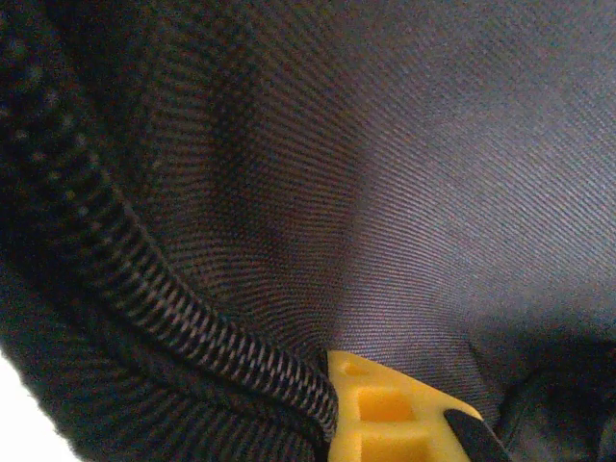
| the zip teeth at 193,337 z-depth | 5.3 cm. |
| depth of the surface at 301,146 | 8.7 cm. |
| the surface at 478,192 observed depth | 11.5 cm. |
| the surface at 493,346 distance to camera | 14.0 cm. |
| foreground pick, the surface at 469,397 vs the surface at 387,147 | The surface at 387,147. |
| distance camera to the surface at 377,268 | 11.2 cm. |
